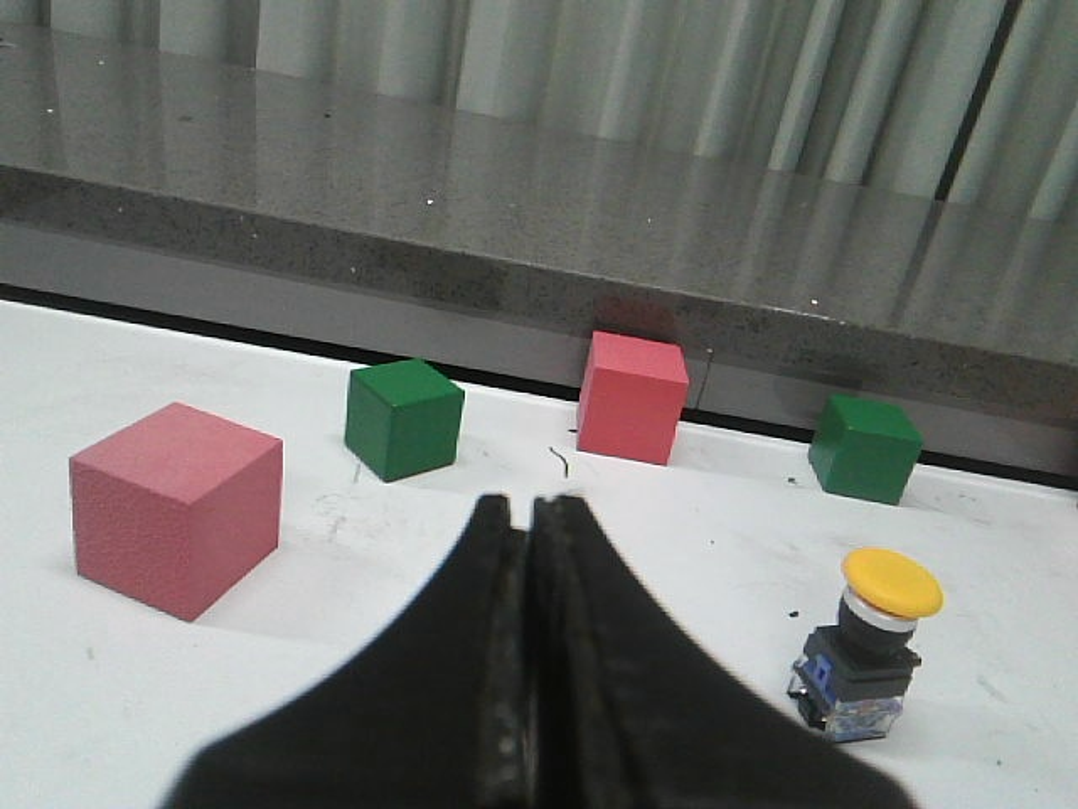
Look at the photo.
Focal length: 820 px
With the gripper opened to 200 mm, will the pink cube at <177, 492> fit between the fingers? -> Yep.
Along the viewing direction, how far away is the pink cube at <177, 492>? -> 12.8 in.
